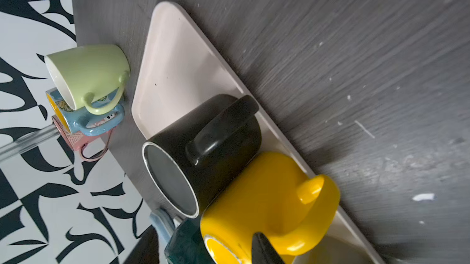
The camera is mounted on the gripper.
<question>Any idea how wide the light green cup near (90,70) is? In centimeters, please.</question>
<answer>about 12.2 centimeters</answer>
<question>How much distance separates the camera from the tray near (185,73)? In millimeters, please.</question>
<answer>about 263 millimeters</answer>
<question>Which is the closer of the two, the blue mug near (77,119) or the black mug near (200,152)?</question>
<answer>the black mug</answer>
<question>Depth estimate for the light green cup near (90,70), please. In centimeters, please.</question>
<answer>about 31.5 centimeters</answer>
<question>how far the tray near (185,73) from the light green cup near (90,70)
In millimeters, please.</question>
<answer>about 157 millimeters</answer>
